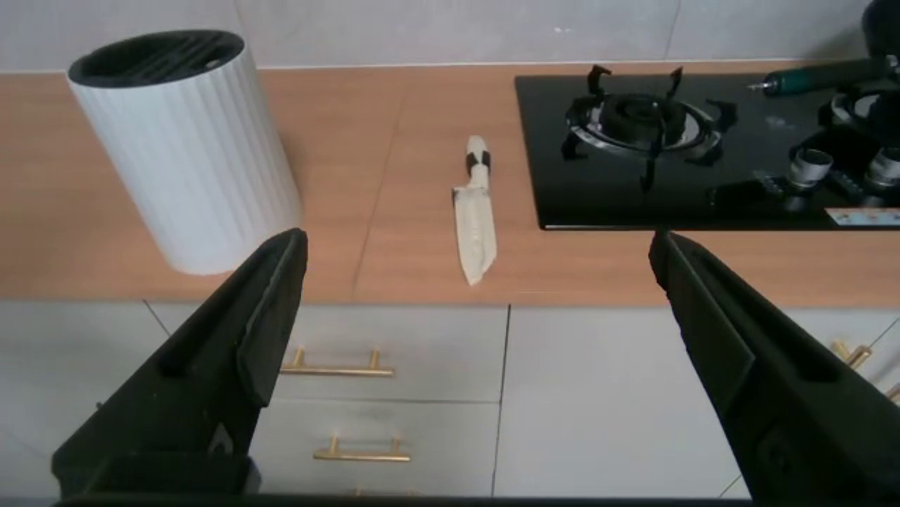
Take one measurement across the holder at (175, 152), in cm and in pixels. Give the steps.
Physical size ≈ 14.2 cm
Edges: (123, 182), (266, 103)
Apparent size = √((266 - 123)² + (182 - 103)²) = 163 px
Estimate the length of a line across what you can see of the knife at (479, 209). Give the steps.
Physical size ≈ 4.3 cm
Edges: (455, 212), (493, 208)
Apparent size = √((493 - 455)² + (212 - 208)²) = 38 px
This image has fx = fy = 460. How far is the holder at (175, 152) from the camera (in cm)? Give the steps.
Depth = focal length · physical size / apparent size = 460 · 14.2 / 163 = 40.1 cm
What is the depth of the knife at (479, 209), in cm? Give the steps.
Depth = focal length · physical size / apparent size = 460 · 4.3 / 38 = 52.1 cm
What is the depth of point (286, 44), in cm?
87.8
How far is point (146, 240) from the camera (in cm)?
52.3
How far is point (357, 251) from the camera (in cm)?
49.6
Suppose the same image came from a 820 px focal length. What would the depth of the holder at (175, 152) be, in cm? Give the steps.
Depth = focal length · physical size / apparent size = 820 · 14.2 / 163 = 71.4 cm
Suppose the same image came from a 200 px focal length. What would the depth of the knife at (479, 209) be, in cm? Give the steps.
Depth = focal length · physical size / apparent size = 200 · 4.3 / 38 = 22.6 cm
